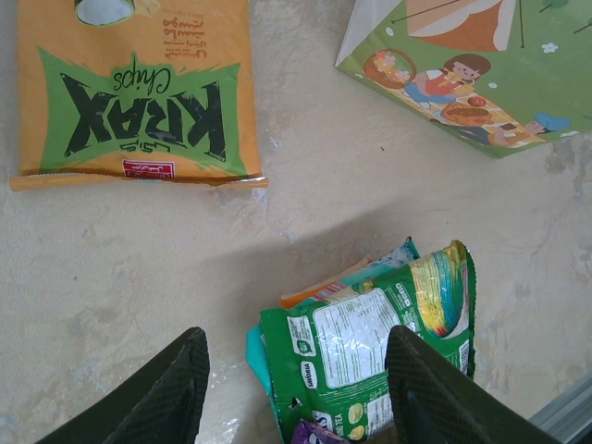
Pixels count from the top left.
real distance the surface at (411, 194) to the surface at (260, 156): 0.151 metres
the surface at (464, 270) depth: 0.266 metres
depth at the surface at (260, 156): 0.294 metres
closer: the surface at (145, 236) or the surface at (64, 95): the surface at (64, 95)
